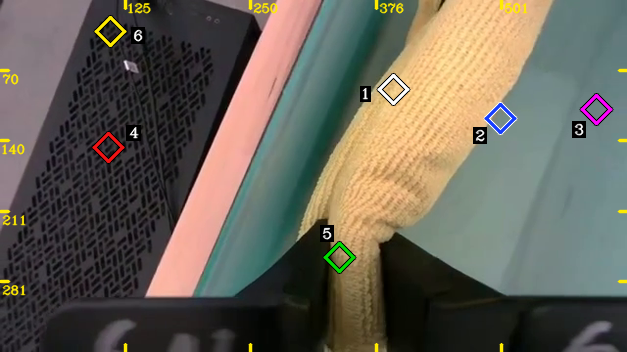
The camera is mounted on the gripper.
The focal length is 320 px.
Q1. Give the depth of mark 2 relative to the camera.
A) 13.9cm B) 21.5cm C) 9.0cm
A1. A

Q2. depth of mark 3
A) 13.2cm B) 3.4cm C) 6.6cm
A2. A

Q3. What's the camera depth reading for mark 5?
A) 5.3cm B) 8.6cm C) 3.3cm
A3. B

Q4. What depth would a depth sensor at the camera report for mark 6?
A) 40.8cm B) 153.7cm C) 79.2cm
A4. A

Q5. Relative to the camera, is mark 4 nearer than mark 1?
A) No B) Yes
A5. A

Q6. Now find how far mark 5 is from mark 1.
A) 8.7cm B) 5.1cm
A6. B

